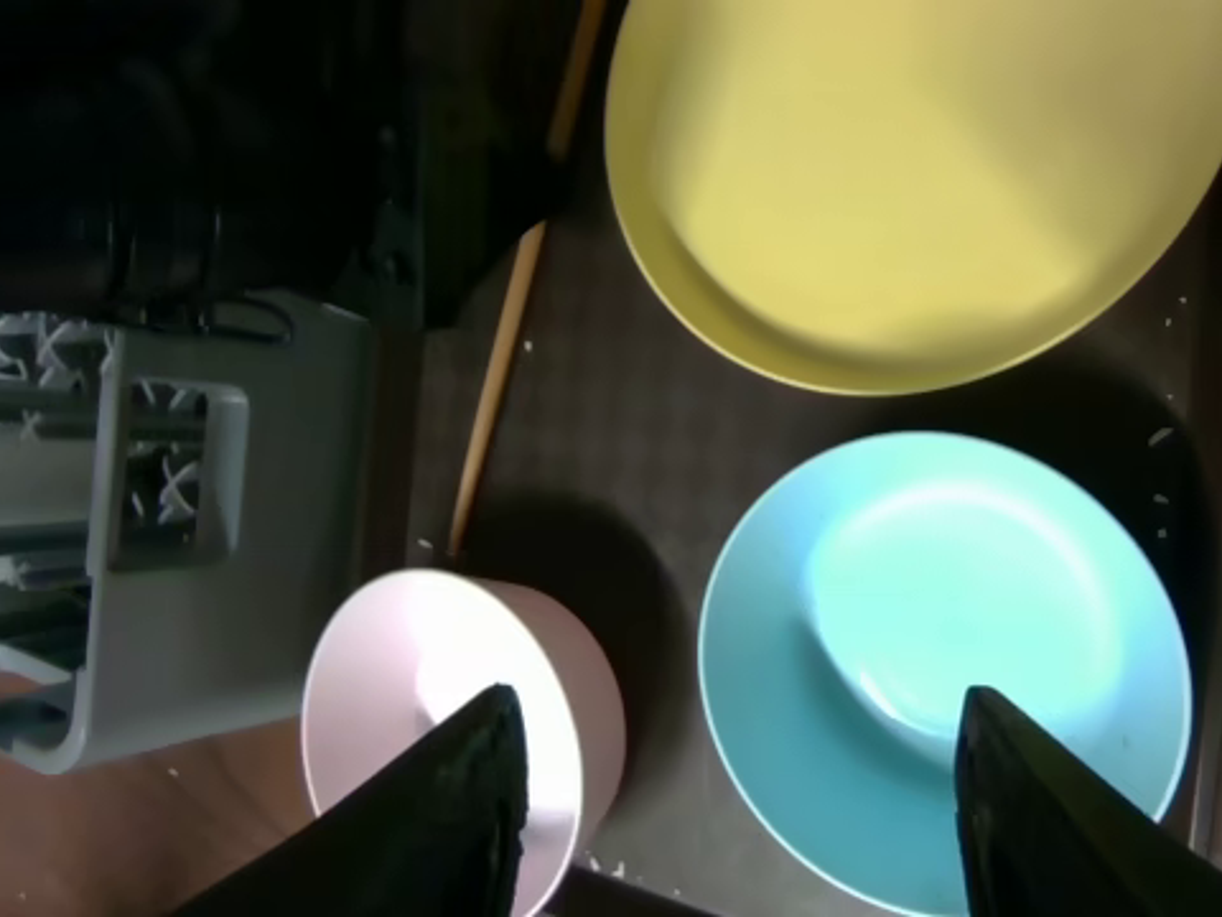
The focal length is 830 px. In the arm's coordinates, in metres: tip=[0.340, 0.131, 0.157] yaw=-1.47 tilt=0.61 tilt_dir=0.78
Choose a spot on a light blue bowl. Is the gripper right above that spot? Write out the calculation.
Light blue bowl: pixel (933, 574)
Where the gripper would land: (955, 594)
Offset right in the image ≈ -0.006 m
Offset up in the image ≈ 0.006 m
Image right, in the arm's axes = (cos(yaw), sin(yaw)) = (cos(-1.47), sin(-1.47)) = (0.101, -0.995)
Image up, in the arm's axes = (-sin(yaw), cos(yaw)) = (0.995, 0.101)
Move = offset right * image right + offset up * image up = -0.006 * (0.101, -0.995) + 0.006 * (0.995, 0.101) = (0.005, 0.007) m
Goal = tip + move = (0.340, 0.131) + (0.005, 0.007) = (0.345, 0.138) m
Distance to move = sqrt(0.005^2 + 0.007^2) = 0.009 m
Lined up (within 0.02 m)? 0.009 < 0.02, so yes
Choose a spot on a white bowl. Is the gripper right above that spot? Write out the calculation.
White bowl: pixel (436, 635)
Where the gripper would land: (955, 594)
Offset right in the image ≈ -0.186 m
Offset up in the image ≈ -0.024 m
Image right, in the arm's axes = (cos(yaw), sin(yaw)) = (cos(-1.47), sin(-1.47)) = (0.101, -0.995)
Image up, in the arm's axes = (-sin(yaw), cos(yaw)) = (0.995, 0.101)
Move = offset right * image right + offset up * image up = -0.186 * (0.101, -0.995) + (-0.024) * (0.995, 0.101) = (-0.043, 0.183) m
Goal = tip + move = (0.340, 0.131) + (-0.043, 0.183) = (0.297, 0.314) m
Distance to move = sqrt((-0.043)^2 + 0.183^2) = 0.188 m
Lined up (within 0.02 m)? 0.188 >= 0.02, so no
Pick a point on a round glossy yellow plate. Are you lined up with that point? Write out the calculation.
Round glossy yellow plate: pixel (910, 169)
Where the gripper would land: (955, 594)
Offset right in the image ≈ -0.013 m
Offset up in the image ≈ 0.127 m
Image right, in the arm's axes = (cos(yaw), sin(yaw)) = (cos(-1.47), sin(-1.47)) = (0.101, -0.995)
Image up, in the arm's axes = (-sin(yaw), cos(yaw)) = (0.995, 0.101)
Move = offset right * image right + offset up * image up = -0.013 * (0.101, -0.995) + 0.127 * (0.995, 0.101) = (0.125, 0.026) m
Goal = tip + move = (0.340, 0.131) + (0.125, 0.026) = (0.465, 0.157) m
Distance to move = sqrt(0.125^2 + 0.026^2) = 0.128 m
Lined up (within 0.02 m)? 0.128 >= 0.02, so no
